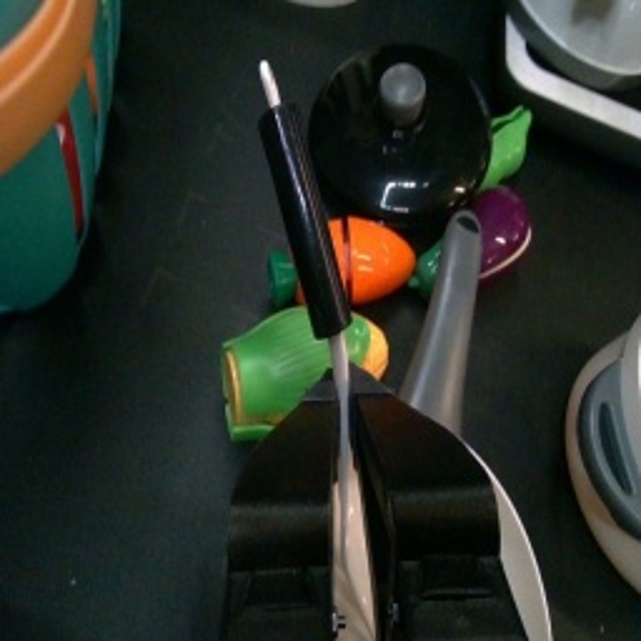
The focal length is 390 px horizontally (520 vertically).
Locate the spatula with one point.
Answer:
(301,229)

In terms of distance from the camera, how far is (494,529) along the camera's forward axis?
70 millimetres

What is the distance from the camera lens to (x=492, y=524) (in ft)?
0.229

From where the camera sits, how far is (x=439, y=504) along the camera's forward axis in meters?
0.071

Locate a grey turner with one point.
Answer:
(451,301)

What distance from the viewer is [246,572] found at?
0.070 m

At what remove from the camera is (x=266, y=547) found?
70mm

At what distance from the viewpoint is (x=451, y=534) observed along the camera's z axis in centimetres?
7.0

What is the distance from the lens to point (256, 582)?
7.0 centimetres
